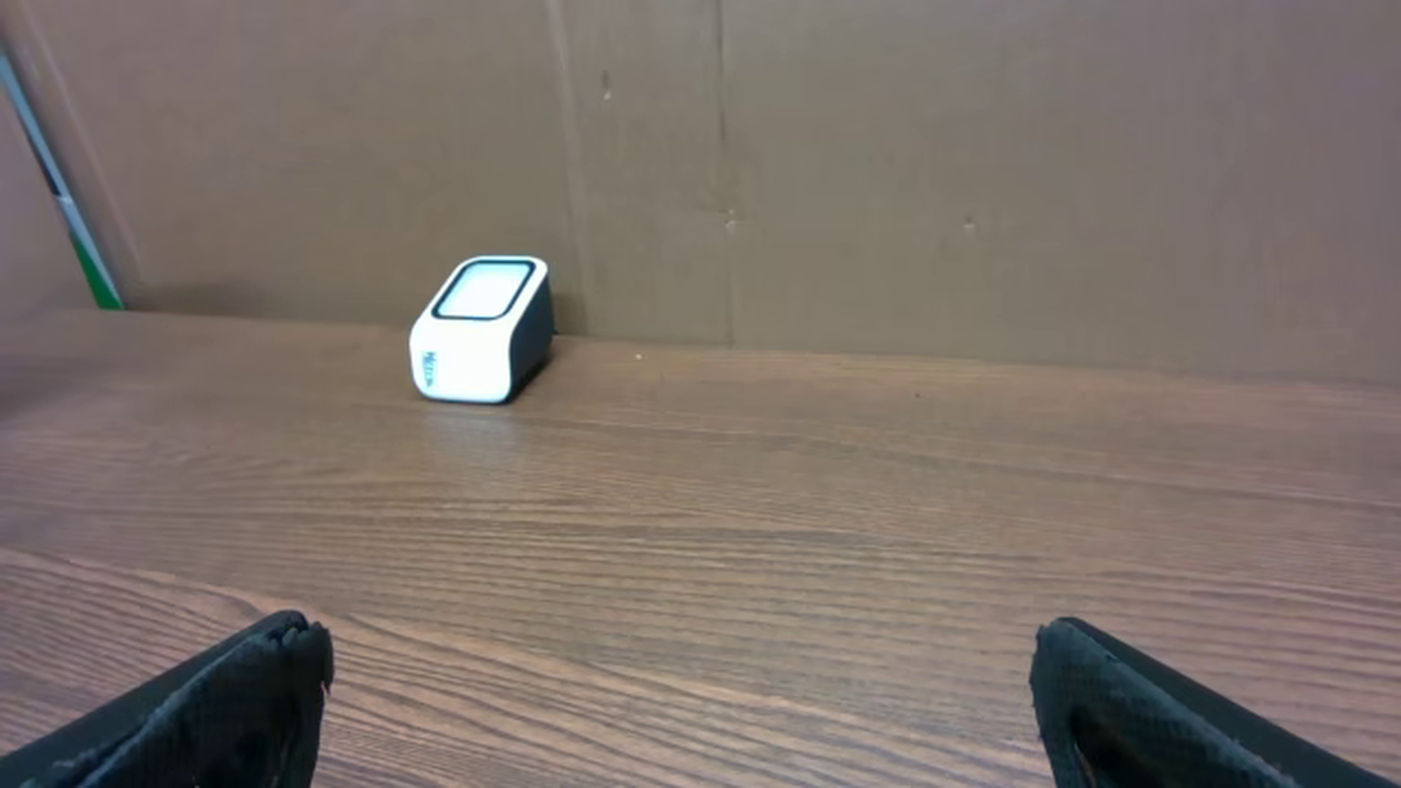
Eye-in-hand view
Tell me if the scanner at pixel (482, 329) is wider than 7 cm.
Yes
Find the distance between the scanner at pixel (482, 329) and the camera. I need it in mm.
Roughly 557 mm.
